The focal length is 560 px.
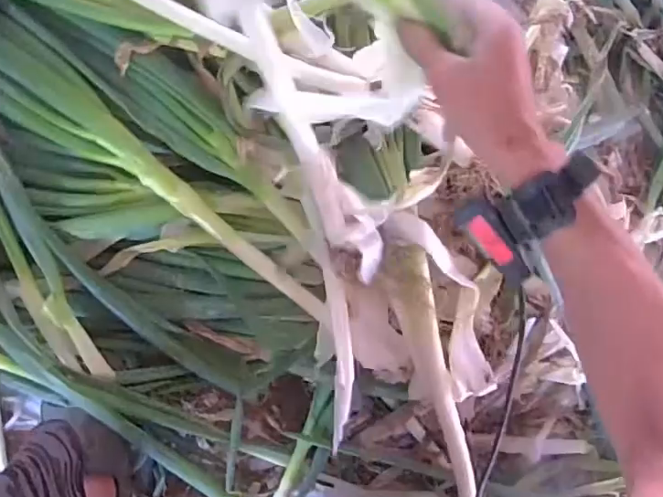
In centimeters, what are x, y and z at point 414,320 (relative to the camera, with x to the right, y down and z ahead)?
(9.0, 7.8, 59.8)

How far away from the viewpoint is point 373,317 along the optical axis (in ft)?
2.013

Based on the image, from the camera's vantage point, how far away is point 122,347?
65.1 cm

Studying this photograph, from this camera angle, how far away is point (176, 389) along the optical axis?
0.681 meters

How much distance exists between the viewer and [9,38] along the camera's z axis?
0.541m

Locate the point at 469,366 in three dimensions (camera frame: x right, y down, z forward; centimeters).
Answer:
(15.6, 13.2, 60.6)

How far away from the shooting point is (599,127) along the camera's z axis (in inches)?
29.16

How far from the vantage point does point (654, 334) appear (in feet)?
0.946

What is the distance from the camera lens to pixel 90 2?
0.524 m

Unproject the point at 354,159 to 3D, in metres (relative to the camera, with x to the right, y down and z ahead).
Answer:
(0.024, -0.089, 0.570)

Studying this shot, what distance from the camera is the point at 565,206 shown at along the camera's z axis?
1.072 feet

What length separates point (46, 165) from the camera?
56.7 cm
